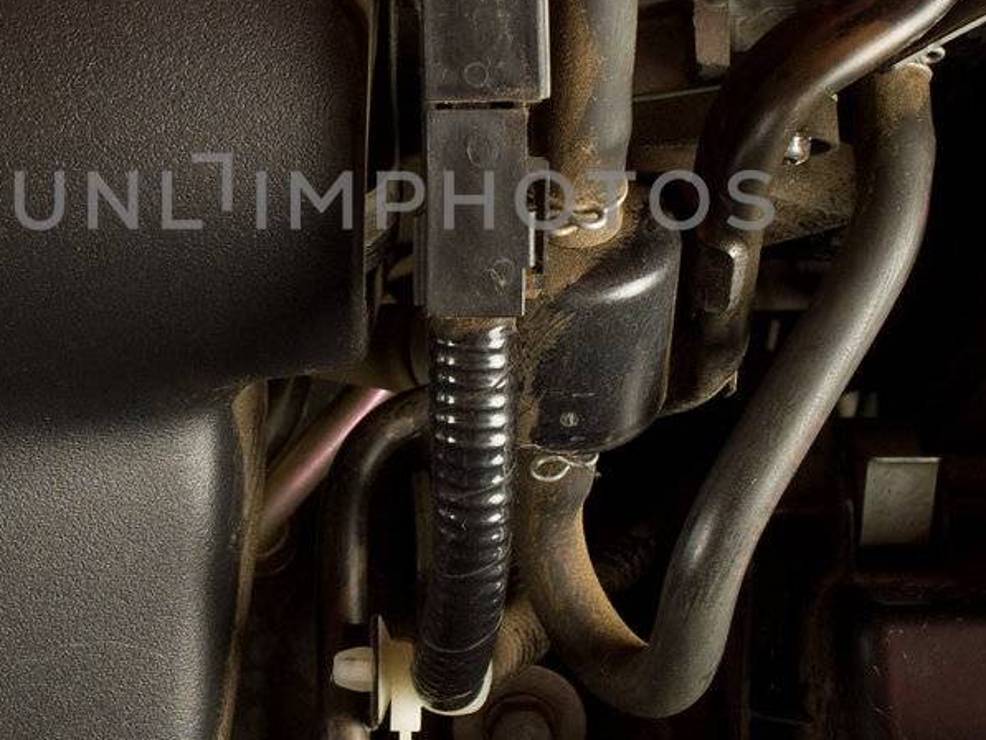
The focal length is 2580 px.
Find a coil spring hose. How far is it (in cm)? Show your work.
Pixel: (468, 509)
Endpoints: (453, 711), (484, 324)
Apparent size = √((484 - 453)² + (711 - 324)²) = 388 px
True size ≈ 5.3 cm
Distance from the camera = focal length · true size / apparent size = 2580 · 5.3 / 388 = 35.2 cm
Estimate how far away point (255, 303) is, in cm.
36.7
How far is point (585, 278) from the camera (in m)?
0.361
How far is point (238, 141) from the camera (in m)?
0.360
